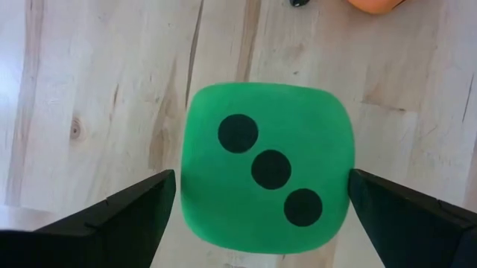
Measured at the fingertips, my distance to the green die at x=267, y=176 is 0.005 m.
